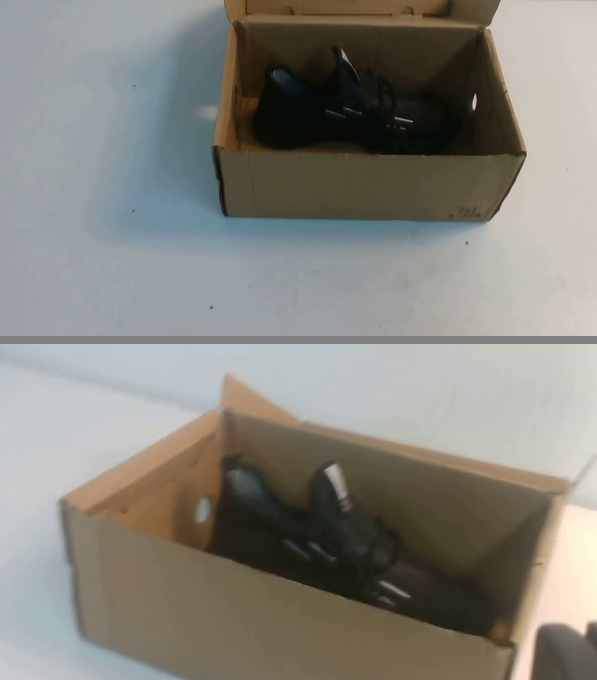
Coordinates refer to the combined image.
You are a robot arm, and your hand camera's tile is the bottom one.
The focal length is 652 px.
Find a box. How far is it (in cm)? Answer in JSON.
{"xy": [262, 643], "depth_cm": 42.5}
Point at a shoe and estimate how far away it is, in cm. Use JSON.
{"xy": [332, 545], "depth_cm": 51.4}
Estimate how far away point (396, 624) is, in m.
0.368
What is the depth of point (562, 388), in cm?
67.3
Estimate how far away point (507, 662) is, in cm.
35.4
